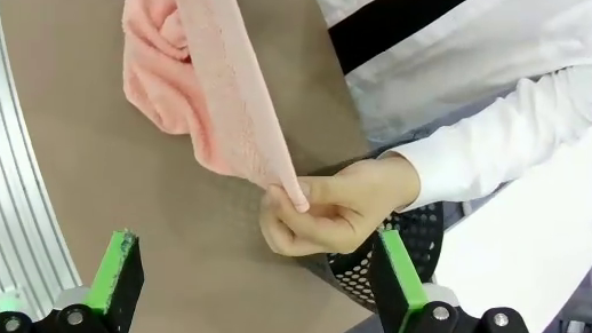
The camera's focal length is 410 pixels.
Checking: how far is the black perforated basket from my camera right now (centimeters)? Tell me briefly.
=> The camera is separated from the black perforated basket by 65.5 cm.
